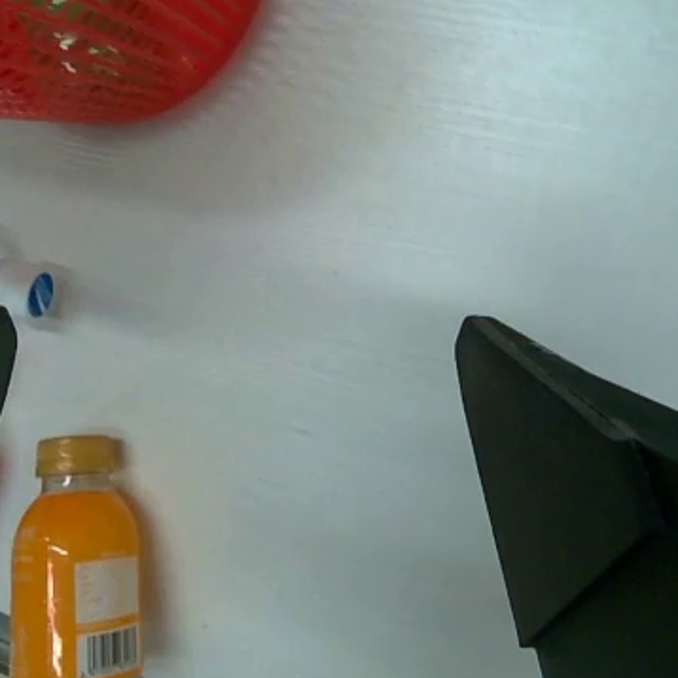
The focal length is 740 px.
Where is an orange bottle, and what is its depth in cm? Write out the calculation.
Position in the image: (78, 639)
Opposite edges: (14, 563), (139, 563)
Span in pixels = 139 - 14 = 125 px
Physical span ~ 6.0 cm
Depth = focal length * physical span / span in pixels = 740 * 6.0 / 125 = 35.5 cm
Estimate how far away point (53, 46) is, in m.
0.246
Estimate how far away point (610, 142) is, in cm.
32.8
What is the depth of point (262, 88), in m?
0.385
